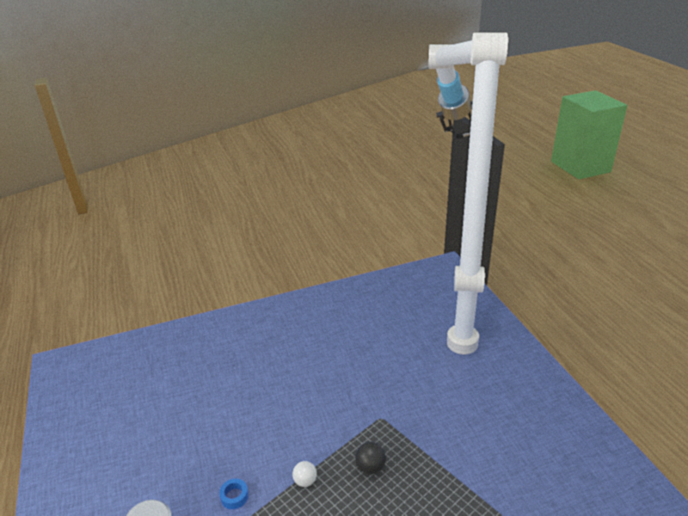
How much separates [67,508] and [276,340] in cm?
53.9

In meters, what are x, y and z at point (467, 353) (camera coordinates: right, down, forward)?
(0.276, 0.214, 1.332)

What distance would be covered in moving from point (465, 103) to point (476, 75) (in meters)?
0.418

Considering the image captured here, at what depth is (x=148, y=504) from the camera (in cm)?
93.5

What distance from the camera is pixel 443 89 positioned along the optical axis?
4.730 feet

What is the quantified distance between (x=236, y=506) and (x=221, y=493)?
3.5cm

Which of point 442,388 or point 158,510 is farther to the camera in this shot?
point 442,388

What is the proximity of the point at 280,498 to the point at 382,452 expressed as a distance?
0.646 ft

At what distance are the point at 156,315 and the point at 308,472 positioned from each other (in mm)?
1896

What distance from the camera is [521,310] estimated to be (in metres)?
2.703

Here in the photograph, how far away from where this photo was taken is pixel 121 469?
3.676ft

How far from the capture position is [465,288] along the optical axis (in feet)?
4.068

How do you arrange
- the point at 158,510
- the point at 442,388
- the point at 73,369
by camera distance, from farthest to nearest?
the point at 73,369, the point at 442,388, the point at 158,510

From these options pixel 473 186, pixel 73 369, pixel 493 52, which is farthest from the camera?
pixel 73 369

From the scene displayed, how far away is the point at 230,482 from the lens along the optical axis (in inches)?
41.96

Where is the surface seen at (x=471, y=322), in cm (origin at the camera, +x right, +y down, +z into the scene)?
(27.9, 14.0, 130.3)

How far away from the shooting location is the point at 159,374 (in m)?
1.320

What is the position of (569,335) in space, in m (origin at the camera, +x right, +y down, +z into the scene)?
(0.967, 0.333, 2.552)

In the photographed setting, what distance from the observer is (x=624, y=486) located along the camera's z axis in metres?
1.053

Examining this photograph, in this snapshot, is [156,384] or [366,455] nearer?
[366,455]

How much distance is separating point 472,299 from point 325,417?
0.393 m

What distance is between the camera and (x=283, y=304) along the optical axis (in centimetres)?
150.8
